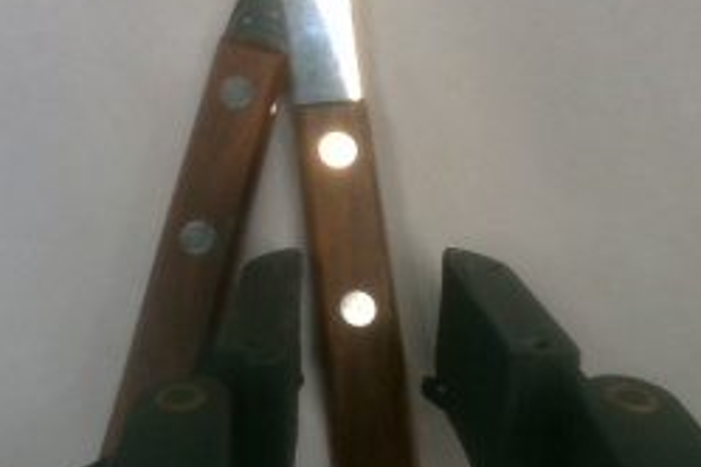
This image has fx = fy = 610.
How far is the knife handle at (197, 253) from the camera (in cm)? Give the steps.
Actual size ≈ 1.3 cm
Endpoints: (158, 243), (232, 263)
Size in pixels = √((232 − 158)² + (263 − 243)²) = 77 px
Depth = focal length × actual size ÷ size in pixels = 610 × 1.3 ÷ 77 = 10.3 cm
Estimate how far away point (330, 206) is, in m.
0.110
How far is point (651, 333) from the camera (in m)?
0.114
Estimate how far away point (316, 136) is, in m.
0.112
